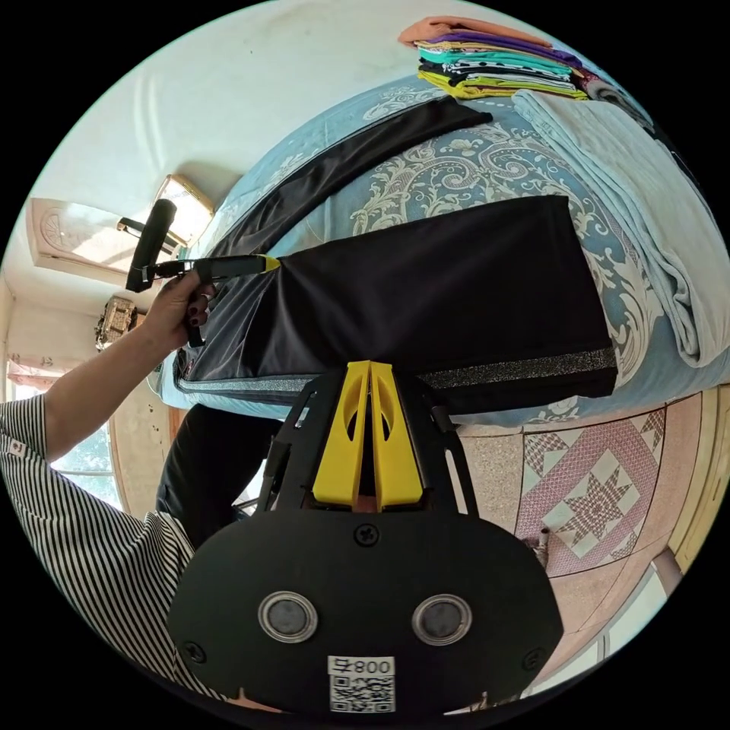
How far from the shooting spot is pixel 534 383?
0.491ft

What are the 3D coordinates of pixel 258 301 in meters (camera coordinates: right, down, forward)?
(-0.197, -0.130, 0.341)

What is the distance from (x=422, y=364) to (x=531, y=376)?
101mm

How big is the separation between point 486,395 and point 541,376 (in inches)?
2.09

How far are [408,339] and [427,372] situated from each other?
37 millimetres

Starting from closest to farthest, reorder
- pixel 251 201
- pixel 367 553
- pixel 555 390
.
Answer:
pixel 367 553 < pixel 555 390 < pixel 251 201

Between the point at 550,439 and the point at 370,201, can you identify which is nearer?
the point at 370,201

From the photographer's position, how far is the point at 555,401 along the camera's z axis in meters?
0.14

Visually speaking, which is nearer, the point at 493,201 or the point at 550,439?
the point at 493,201

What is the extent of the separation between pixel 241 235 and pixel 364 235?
46.6cm

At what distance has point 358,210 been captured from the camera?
0.26 meters

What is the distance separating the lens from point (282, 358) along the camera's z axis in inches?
11.18

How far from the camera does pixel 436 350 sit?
0.629 ft

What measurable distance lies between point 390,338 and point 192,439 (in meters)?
0.57

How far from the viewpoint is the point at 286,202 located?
1.232 feet

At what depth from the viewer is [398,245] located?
219mm

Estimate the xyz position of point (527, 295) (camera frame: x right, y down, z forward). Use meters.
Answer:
(0.142, -0.069, 0.151)

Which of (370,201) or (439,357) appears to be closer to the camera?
(439,357)

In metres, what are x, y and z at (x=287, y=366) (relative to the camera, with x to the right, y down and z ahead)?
(-0.109, -0.010, 0.277)

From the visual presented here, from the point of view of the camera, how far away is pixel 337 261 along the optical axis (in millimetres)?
263

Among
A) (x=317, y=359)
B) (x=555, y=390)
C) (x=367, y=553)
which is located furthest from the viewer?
(x=317, y=359)

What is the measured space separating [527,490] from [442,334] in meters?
0.75

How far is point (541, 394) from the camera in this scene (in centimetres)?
14.9
